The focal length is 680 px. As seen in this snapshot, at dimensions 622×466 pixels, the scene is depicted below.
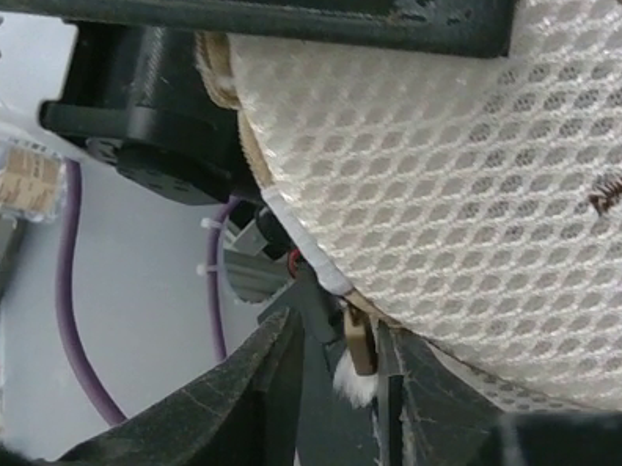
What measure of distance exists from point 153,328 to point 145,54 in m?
0.257

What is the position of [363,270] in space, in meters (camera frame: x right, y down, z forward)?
(0.010, 0.007, 0.124)

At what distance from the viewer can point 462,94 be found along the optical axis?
0.110 m

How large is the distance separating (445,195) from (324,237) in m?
0.023

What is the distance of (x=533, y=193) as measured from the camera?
112 mm

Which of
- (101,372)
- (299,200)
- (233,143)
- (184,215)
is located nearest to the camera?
(299,200)

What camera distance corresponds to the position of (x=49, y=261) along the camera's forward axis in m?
0.677

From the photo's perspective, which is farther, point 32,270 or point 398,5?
point 32,270

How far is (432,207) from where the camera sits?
117 mm

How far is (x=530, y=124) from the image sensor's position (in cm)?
10.8

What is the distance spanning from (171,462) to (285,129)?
64 mm

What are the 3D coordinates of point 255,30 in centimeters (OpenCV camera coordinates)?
(-0.8, -3.1, 10.5)

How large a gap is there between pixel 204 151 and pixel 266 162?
175 millimetres

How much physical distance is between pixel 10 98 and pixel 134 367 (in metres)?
0.254

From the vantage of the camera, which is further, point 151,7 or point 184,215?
point 184,215

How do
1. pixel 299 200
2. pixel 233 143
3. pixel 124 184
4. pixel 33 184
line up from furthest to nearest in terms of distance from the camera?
1. pixel 33 184
2. pixel 124 184
3. pixel 233 143
4. pixel 299 200

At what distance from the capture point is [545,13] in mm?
103

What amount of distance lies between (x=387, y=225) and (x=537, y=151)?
1.13 inches

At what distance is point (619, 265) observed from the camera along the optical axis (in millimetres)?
111

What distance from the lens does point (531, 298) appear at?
118mm

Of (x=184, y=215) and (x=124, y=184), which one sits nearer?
(x=184, y=215)

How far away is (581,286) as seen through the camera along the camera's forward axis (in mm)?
115

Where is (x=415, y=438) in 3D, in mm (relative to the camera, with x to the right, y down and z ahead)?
(12, 24, 78)
